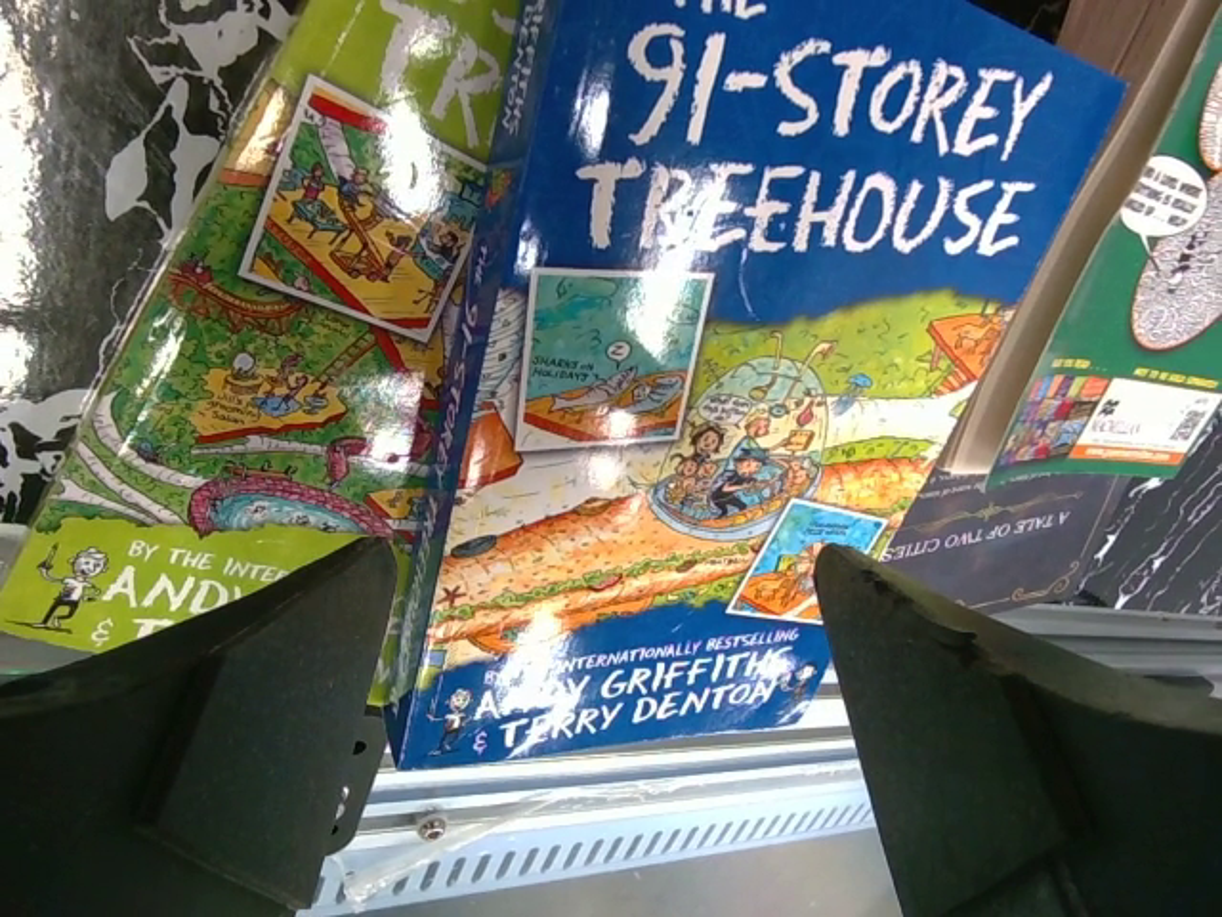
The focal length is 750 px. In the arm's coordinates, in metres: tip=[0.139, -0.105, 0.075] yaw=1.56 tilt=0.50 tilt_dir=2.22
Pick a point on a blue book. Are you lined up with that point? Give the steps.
Blue book: pixel (766, 230)
Spot straight below the gripper: (568, 506)
Offset right in the image ≈ 0.042 m
Offset up in the image ≈ 0.056 m
Image right, in the arm's axes = (cos(yaw), sin(yaw)) = (cos(1.56), sin(1.56)) = (0.011, 1.000)
Image up, in the arm's axes = (-sin(yaw), cos(yaw)) = (-1.000, 0.011)
Move = offset right × image right + offset up × image up = 0.042 × (0.011, 1.000) + 0.056 × (-1.000, 0.011) = (-0.056, 0.043) m
Goal = tip + move = (0.139, -0.105) + (-0.056, 0.043) = (0.083, -0.062) m
Length of the move = √((-0.056)² + 0.043²) = 0.071 m
Lined up (within 0.02 m)? 0.071 ≥ 0.02, so no
